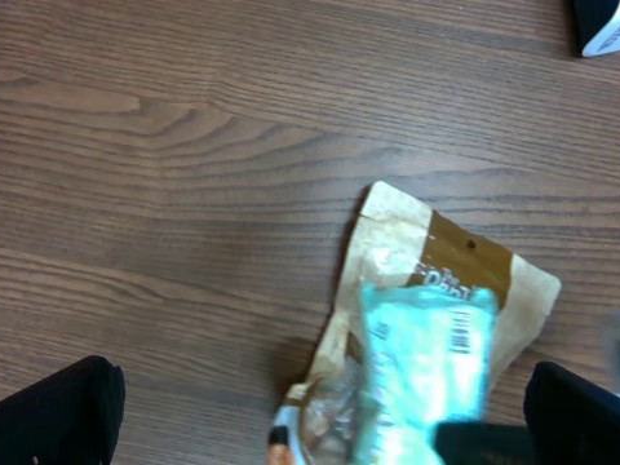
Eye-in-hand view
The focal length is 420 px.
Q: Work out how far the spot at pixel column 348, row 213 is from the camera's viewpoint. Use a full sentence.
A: The camera depth at the spot at pixel column 348, row 213 is 30 centimetres.
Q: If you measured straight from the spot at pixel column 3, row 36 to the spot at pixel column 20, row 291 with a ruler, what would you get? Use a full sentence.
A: Going straight from the spot at pixel column 3, row 36 to the spot at pixel column 20, row 291 covers 18 centimetres.
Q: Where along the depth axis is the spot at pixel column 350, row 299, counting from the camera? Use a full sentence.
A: Along the camera's viewing axis, the spot at pixel column 350, row 299 is 28 centimetres out.
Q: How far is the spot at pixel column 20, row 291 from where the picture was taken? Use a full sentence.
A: The camera is separated from the spot at pixel column 20, row 291 by 30 centimetres.
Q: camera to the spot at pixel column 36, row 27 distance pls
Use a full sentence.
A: In camera coordinates, the spot at pixel column 36, row 27 has a depth of 30 centimetres.
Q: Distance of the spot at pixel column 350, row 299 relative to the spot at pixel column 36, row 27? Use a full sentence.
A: The straight-line distance between the spot at pixel column 36, row 27 and the spot at pixel column 350, row 299 is 29 centimetres.
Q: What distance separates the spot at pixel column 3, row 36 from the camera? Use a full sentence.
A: Measured from the camera, the spot at pixel column 3, row 36 is 30 centimetres away.
